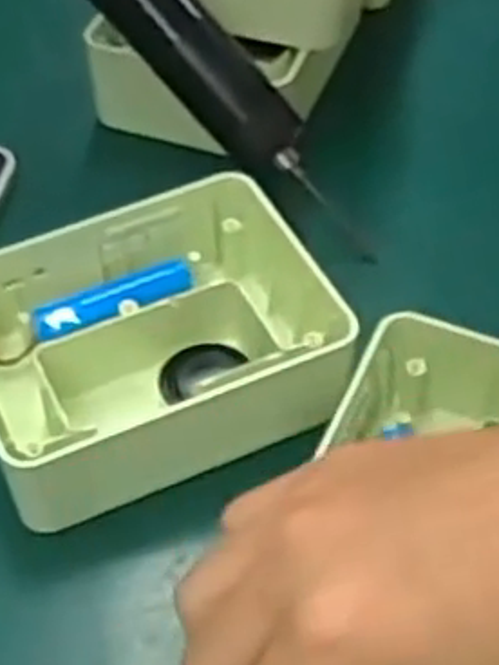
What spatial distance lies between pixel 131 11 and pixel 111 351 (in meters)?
0.15

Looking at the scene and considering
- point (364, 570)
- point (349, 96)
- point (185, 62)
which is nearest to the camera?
point (364, 570)

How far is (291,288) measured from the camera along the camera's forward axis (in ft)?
1.47

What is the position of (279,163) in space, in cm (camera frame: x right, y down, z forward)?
(1.2, -7.3, 48.0)

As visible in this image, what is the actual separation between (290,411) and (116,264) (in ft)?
0.33

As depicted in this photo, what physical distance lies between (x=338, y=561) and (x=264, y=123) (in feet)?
0.88

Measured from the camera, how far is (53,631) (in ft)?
1.25

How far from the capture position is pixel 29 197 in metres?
0.52

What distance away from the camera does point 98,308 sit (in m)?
0.44

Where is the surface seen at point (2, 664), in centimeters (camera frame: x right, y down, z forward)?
(-8.7, 11.7, 37.2)

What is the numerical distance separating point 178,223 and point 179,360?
59mm

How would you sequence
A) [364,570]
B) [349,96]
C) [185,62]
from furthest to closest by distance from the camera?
[349,96] > [185,62] > [364,570]

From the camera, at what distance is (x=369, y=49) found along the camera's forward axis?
24.44 inches

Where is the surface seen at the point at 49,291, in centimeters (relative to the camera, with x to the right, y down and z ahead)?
(-8.4, -1.7, 45.3)

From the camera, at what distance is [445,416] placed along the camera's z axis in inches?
17.37

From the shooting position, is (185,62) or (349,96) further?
(349,96)

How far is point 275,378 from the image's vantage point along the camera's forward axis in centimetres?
39.6

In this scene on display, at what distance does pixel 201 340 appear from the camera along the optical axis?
1.475 ft

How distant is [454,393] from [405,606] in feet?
0.69

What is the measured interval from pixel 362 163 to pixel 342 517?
0.35m

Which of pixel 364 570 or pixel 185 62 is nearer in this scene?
pixel 364 570

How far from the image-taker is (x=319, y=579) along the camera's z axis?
9.65 inches
